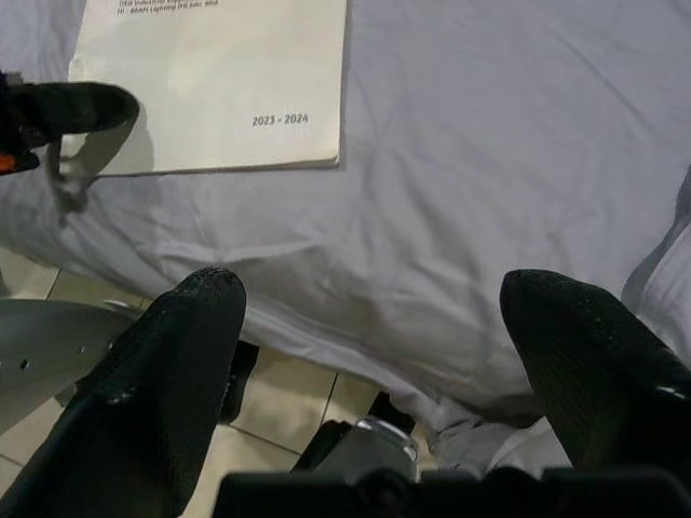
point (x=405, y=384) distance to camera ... 351 millimeters.
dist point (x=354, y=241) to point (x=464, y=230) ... 63 millimeters.
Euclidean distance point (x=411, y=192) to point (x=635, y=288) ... 123 millimeters.
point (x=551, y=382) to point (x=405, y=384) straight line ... 282 millimeters.
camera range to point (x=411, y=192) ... 251 millimeters.
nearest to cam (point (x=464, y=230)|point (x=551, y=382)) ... Point (x=551, y=382).
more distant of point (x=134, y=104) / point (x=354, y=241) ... Point (x=134, y=104).
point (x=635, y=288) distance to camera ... 215 millimeters.
